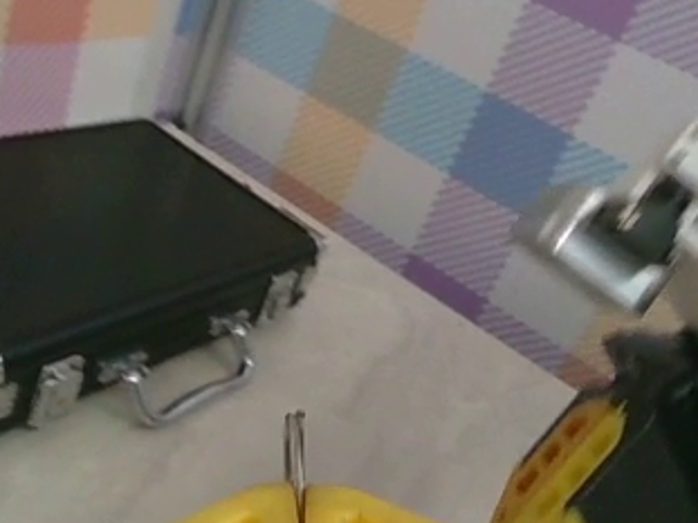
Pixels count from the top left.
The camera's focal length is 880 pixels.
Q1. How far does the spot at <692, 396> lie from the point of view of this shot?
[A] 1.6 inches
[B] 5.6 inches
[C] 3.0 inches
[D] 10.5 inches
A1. [D]

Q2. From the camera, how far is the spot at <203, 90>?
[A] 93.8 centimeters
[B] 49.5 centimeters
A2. [A]

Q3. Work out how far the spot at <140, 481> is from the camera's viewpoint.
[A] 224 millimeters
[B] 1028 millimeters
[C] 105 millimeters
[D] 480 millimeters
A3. [D]

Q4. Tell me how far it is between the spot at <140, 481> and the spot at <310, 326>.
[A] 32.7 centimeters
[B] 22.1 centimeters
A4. [B]

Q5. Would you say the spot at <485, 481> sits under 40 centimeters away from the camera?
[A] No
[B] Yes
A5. [A]

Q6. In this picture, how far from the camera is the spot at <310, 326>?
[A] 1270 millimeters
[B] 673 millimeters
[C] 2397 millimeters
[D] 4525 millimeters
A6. [B]

